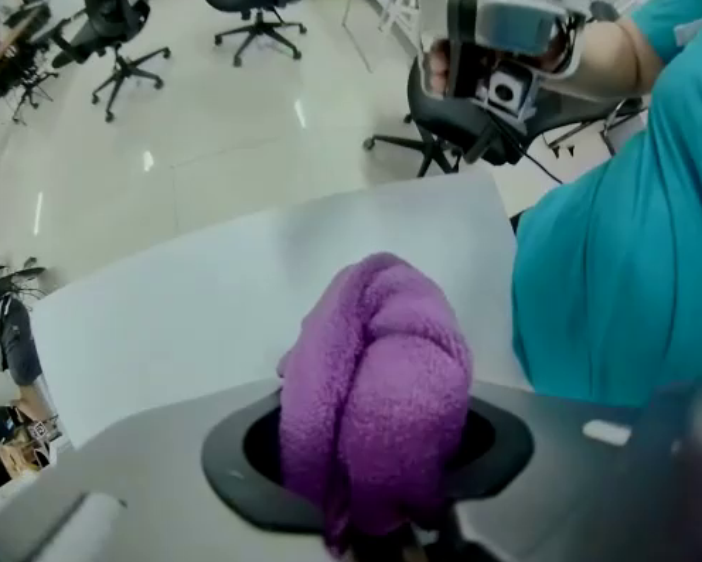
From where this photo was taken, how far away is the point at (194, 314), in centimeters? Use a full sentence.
From the viewpoint of this photo, the point at (194, 314) is 22.6cm away.
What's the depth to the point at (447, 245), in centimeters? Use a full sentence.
From where the picture was taken, the point at (447, 245) is about 31.4cm away.
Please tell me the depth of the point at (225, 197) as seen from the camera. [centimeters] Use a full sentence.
Seen from the camera, the point at (225, 197) lies at a depth of 94.7cm.
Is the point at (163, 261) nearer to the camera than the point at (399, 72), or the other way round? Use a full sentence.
In the depth comparison of the point at (399, 72) and the point at (163, 261), the closer one is the point at (163, 261).
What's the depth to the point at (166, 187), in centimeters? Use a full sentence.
In this image, the depth of the point at (166, 187) is roughly 86.7cm.
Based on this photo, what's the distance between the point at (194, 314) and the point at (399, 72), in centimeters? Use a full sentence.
The distance separating the point at (194, 314) and the point at (399, 72) is roughly 200.2cm.
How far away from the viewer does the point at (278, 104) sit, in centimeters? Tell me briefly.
The point at (278, 104) lies at roughly 101.5cm from the camera.
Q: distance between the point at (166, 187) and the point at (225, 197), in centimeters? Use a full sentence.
The segment joining the point at (166, 187) and the point at (225, 197) has a length of 35.8cm.
